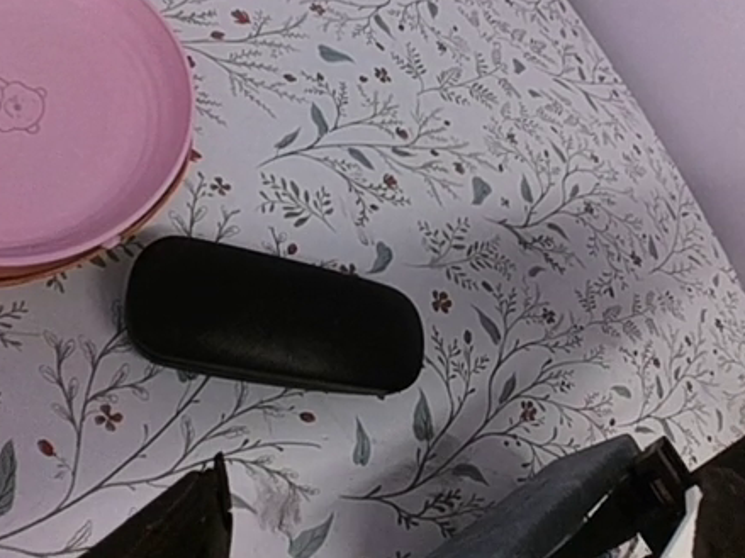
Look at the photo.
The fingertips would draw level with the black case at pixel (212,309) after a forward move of fourteen centimetres.
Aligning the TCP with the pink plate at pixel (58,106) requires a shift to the left.
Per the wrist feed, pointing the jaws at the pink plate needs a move up.
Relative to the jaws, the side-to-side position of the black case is eleven centimetres to the left.
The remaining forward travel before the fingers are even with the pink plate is nineteen centimetres.
